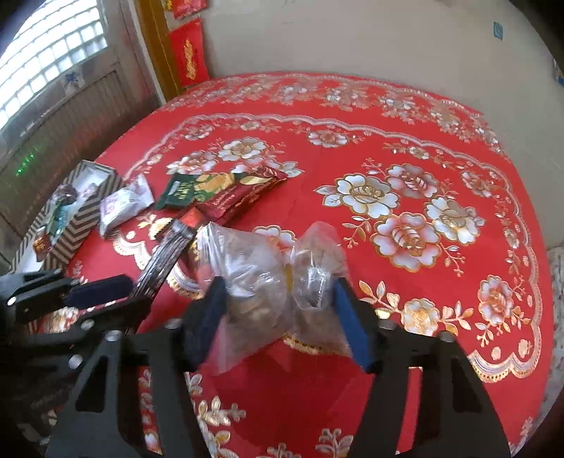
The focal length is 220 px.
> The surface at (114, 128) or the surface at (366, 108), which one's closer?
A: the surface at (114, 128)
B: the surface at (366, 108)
B: the surface at (366, 108)
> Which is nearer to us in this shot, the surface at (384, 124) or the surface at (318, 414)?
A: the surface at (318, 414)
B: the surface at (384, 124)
A: the surface at (318, 414)
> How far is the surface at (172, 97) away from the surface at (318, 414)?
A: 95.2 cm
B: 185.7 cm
A: 95.2 cm
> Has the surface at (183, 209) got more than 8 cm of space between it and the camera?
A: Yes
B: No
A: Yes
